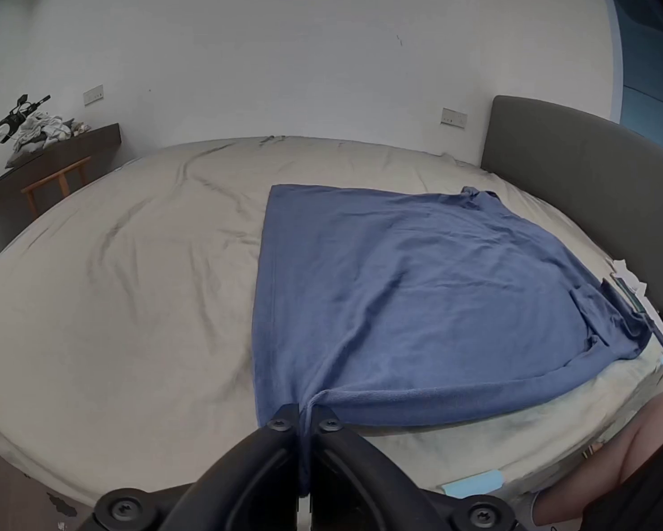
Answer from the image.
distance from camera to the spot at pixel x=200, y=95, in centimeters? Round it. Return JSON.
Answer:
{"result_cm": 108}
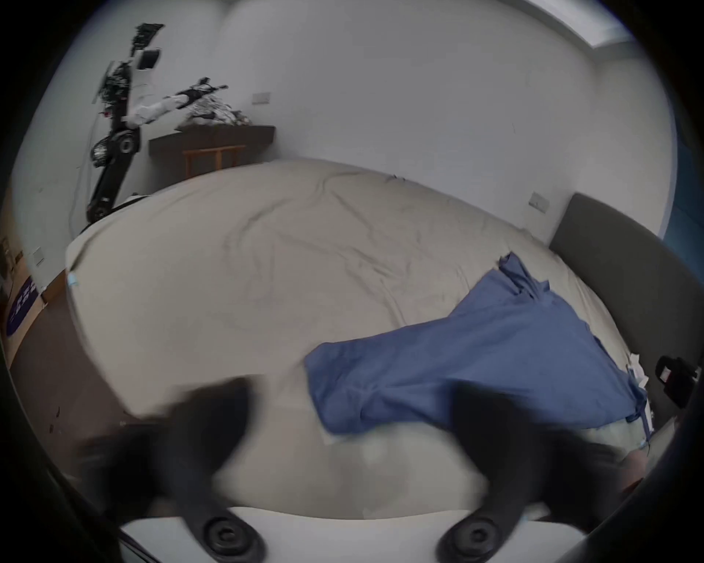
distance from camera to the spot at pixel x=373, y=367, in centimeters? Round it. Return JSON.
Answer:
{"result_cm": 19}
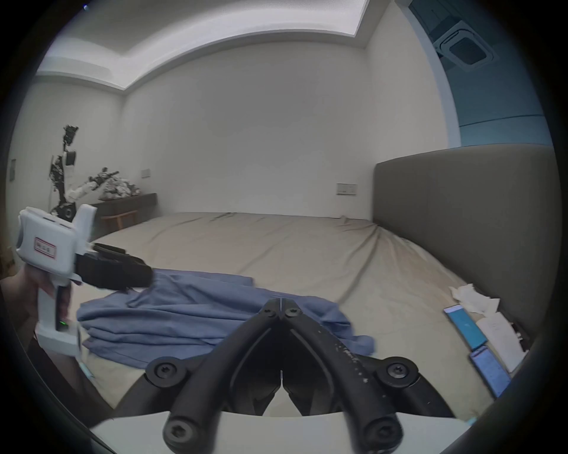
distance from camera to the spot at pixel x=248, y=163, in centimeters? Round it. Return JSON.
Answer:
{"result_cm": 138}
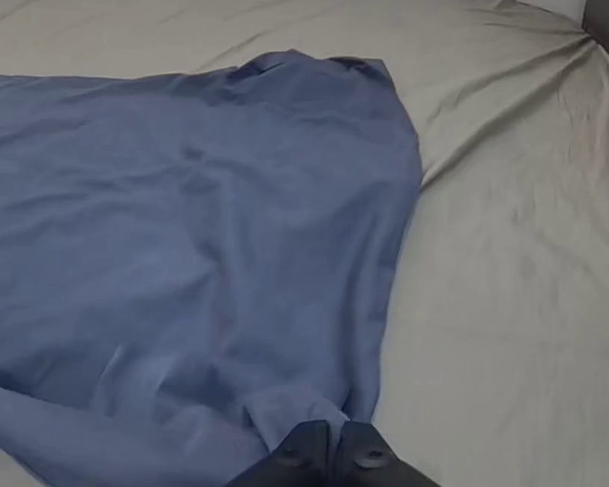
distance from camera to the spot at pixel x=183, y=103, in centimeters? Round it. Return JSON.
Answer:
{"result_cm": 47}
